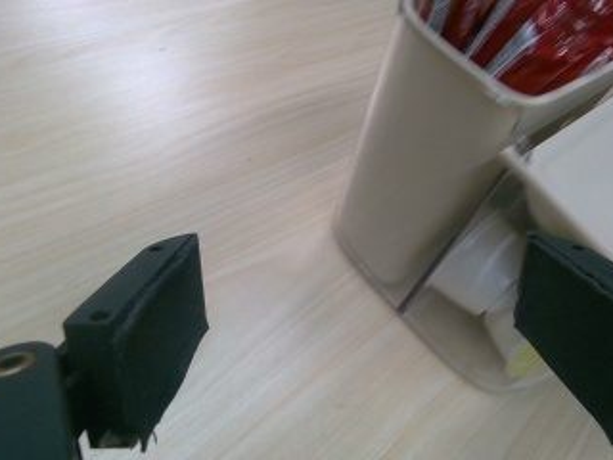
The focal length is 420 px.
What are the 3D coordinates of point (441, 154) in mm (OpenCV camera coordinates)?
(52, -29, 158)

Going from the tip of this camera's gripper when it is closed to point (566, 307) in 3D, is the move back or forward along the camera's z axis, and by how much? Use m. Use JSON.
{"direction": "back", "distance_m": 0.035}

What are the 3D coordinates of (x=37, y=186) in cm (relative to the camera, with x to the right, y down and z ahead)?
(-15.3, -2.5, 24.0)

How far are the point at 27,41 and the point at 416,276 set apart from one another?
1.086 ft

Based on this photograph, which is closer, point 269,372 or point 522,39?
point 522,39

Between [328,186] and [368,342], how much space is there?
109 millimetres

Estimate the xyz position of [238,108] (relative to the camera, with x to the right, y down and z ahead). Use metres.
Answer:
(-0.050, -0.091, 0.311)

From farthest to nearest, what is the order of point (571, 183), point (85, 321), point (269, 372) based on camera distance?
1. point (269, 372)
2. point (571, 183)
3. point (85, 321)

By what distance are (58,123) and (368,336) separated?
236mm

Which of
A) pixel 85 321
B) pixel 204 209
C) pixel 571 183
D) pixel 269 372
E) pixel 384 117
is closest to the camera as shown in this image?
pixel 85 321

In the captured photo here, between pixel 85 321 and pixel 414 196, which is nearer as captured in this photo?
pixel 85 321

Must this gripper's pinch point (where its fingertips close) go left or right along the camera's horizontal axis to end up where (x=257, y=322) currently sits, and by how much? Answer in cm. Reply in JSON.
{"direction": "left", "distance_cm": 3.8}

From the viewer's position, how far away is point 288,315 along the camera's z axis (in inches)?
8.63

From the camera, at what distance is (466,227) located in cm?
16.2

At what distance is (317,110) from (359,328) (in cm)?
18.2

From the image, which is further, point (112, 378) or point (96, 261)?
point (96, 261)

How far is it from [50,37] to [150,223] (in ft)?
0.66

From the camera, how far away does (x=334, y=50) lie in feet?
1.27

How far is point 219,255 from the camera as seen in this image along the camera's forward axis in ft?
0.77

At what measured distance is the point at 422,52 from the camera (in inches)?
5.72

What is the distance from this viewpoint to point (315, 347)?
0.21 meters

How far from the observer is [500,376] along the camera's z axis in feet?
0.70

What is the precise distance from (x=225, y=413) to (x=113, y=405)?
133mm

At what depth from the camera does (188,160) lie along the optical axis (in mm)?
272

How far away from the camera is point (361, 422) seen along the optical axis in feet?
0.63

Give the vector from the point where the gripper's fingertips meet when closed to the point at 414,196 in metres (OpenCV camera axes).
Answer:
(0.034, -0.022, 0.067)

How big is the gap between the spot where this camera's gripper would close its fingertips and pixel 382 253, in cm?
10.7
